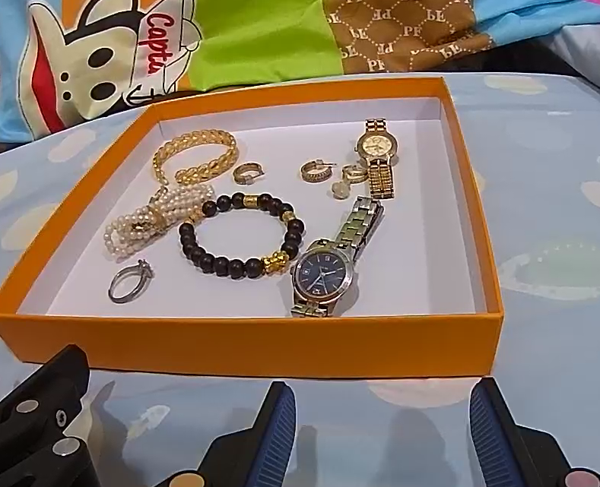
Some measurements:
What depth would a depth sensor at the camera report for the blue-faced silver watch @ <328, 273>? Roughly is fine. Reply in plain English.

It's about 18 centimeters away.

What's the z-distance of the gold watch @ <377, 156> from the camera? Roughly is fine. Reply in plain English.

Looks like 26 centimeters.

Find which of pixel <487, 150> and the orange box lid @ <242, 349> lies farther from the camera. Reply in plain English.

The more distant is pixel <487, 150>.

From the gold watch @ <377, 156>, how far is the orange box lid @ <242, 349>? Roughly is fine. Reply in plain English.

Approximately 15 centimeters.

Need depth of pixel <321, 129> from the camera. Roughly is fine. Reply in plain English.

31 centimeters.

